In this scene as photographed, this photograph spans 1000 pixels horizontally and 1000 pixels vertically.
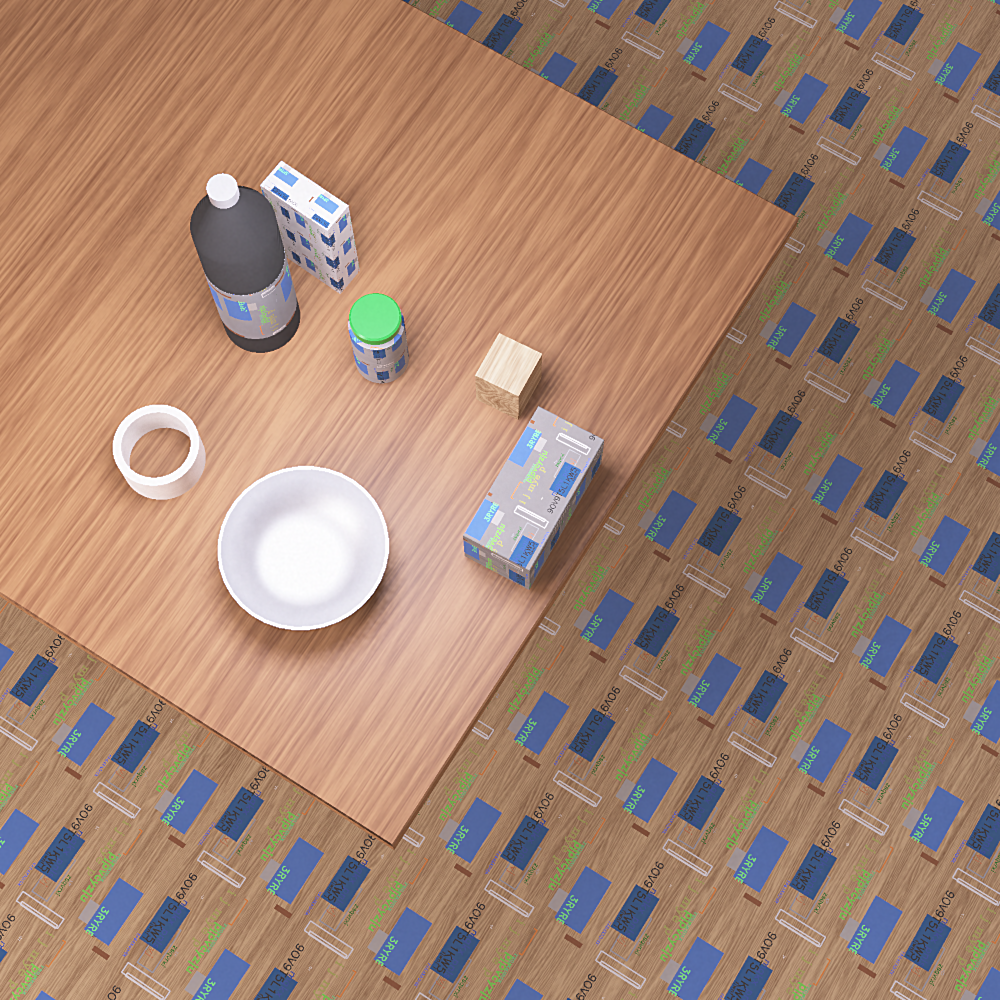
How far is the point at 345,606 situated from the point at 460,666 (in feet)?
0.454

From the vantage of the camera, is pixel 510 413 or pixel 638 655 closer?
pixel 510 413

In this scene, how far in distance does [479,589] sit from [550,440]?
179 mm

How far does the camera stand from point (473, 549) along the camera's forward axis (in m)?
2.009

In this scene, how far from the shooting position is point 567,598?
2739mm

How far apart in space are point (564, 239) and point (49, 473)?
0.639 m

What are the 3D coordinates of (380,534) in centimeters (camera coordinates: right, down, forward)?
(-12.8, 3.7, 202.1)

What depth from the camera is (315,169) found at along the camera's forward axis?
220.3cm

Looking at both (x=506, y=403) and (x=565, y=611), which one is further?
(x=565, y=611)

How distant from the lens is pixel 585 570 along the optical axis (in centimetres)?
275.3

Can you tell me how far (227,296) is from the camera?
1.992 meters

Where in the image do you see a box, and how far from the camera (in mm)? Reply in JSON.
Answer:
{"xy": [313, 227], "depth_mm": 2019}

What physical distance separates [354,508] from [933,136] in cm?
138.2

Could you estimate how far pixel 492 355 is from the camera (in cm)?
205.0

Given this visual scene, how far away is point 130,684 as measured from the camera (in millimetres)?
2703

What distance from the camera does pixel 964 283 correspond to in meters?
2.894

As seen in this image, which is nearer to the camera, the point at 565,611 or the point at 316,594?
the point at 316,594

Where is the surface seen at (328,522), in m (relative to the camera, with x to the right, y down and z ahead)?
(-0.187, 0.025, 2.059)
